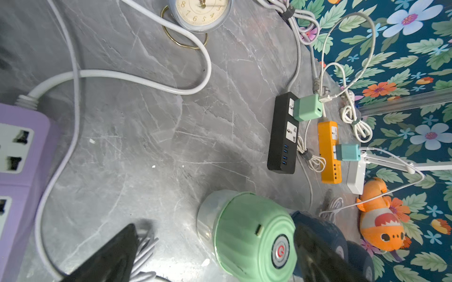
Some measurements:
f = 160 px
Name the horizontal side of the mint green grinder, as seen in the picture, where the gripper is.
left
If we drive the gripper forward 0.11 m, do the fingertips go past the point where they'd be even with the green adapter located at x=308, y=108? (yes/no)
no
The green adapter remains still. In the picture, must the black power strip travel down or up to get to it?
up
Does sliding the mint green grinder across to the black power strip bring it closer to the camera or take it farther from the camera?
farther
